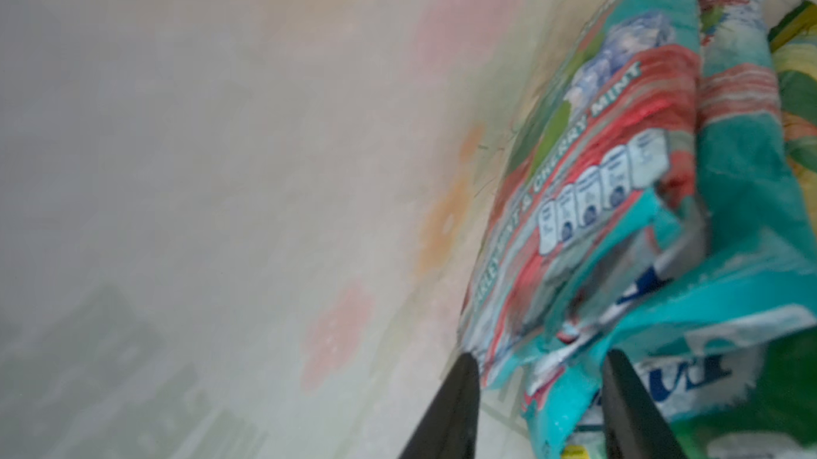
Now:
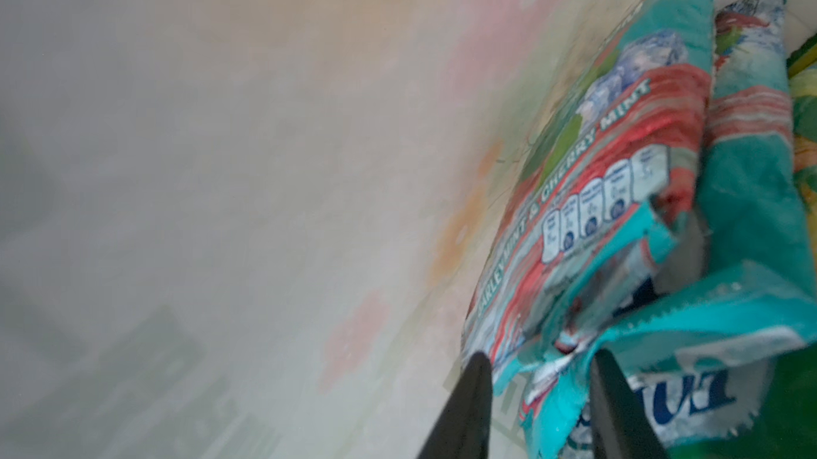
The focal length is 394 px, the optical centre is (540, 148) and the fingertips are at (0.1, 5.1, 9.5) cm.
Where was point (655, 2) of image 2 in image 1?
out of view
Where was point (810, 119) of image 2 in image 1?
[792, 93]
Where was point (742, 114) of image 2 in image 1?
[732, 93]
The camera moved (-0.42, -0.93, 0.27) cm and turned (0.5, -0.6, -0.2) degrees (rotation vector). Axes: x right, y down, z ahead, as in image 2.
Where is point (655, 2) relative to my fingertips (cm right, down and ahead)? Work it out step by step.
Same point in image 1: out of view, so can't triangulate
Depth by eye ≈ 12.8 cm
Right of the camera ≈ 3.7 cm
Down from the camera ≈ -4.4 cm
Offset = (right, down, depth) - fingertips = (3.7, -4.4, 12.8) - (0.1, 5.1, 9.5) = (3.6, -9.5, 3.3) cm
Would the fingertips close on that exact spot? no
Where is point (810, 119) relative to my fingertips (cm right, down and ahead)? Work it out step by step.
Same point in image 1: (792, 93)
Lens distortion: small, but non-square pixels can throw off triangulation
Depth by eye ≈ 12.7 cm
Right of the camera = (x - centre x) · depth / focal length = (810 - 540) · 12.7 / 394 = 8.7 cm
Down from the camera = (y - centre y) · depth / focal length = (119 - 148) · 12.7 / 394 = -0.9 cm
Offset = (right, down, depth) - fingertips = (8.7, -0.9, 12.7) - (0.1, 5.1, 9.5) = (8.6, -6.0, 3.2) cm
Would the fingertips close on that exact spot? no
